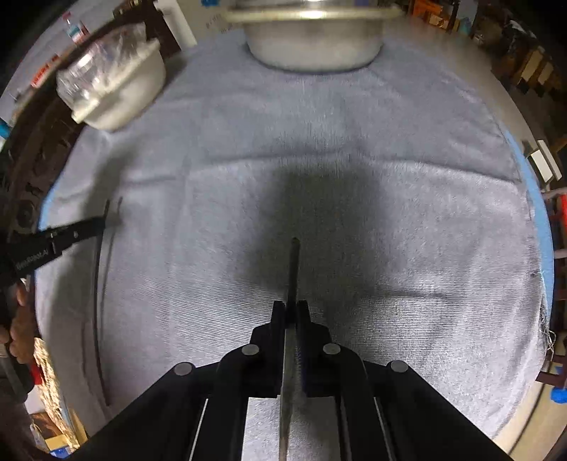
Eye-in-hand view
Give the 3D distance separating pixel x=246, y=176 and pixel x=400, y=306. 147mm.
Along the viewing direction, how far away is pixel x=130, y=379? 139mm.
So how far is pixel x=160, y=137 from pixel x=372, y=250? 245mm.
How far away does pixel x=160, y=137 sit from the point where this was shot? 194mm.
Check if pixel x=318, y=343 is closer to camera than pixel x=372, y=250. Yes.
